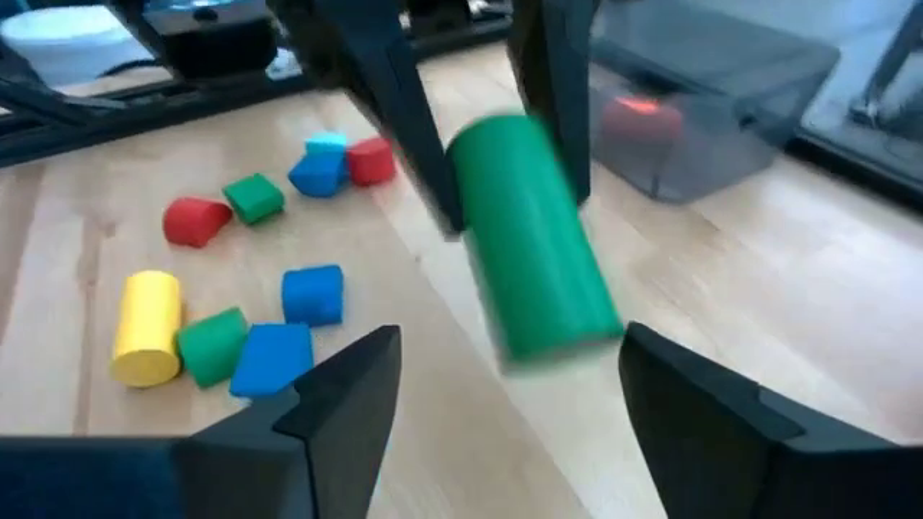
### To decrease the gap between the green cylinder seen at x=550, y=302 and the red block seen at x=196, y=216 by moving only the green cylinder seen at x=550, y=302, do I sweep it right or left in the image?
Left

### If a scanner read this picture from top to bottom, which of the green cylinder seen at x=550, y=302 or the red block seen at x=196, y=216 would get scanned first?
The red block

### After a quarter turn clockwise, is the green cylinder seen at x=550, y=302 above or below the green block seen at x=209, y=339?
Below

### If a point cloud filter discards everything beyond a cutoff distance, which of the green cylinder seen at x=550, y=302 or the red block seen at x=196, y=216 could survive while the other is cut?
The green cylinder

### If the rule is 'grab the red block seen at x=196, y=216 unless it is farther from the camera than the green cylinder seen at x=550, y=302', should the red block seen at x=196, y=216 be grabbed?
No

